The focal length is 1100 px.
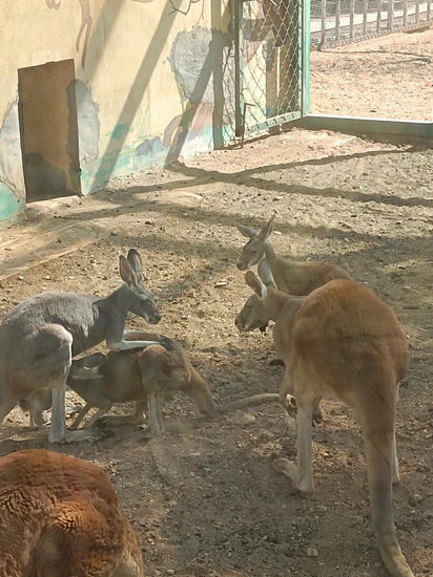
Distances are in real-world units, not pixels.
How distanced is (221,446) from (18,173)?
13.0 feet

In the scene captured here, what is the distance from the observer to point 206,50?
10025 millimetres

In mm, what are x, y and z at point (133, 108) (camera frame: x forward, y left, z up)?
(9260, 698, 1523)

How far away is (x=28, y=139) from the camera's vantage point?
8.84 m

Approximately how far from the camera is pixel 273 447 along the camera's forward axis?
4835 millimetres

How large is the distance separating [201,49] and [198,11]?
35cm

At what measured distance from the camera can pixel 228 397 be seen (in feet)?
17.6

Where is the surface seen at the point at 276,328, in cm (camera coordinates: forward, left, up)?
(493, -27, -18)

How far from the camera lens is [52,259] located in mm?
7339

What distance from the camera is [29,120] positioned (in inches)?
344

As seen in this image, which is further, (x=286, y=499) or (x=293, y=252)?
(x=293, y=252)

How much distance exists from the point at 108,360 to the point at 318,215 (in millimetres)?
3609

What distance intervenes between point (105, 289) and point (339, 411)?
2127 mm

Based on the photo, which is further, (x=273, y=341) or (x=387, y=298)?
(x=387, y=298)

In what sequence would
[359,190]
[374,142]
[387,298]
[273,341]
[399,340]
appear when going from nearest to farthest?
[399,340] → [273,341] → [387,298] → [359,190] → [374,142]

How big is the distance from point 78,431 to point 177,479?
0.62m

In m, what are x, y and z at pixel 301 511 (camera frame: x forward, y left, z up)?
(4.33, -0.33, -0.88)

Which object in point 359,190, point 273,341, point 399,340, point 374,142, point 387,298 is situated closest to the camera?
point 399,340

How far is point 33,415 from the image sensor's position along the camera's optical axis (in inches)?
199

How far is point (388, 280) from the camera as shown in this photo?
687 centimetres

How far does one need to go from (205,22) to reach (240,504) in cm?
642

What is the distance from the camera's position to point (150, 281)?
698cm

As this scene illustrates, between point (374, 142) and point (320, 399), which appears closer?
point (320, 399)
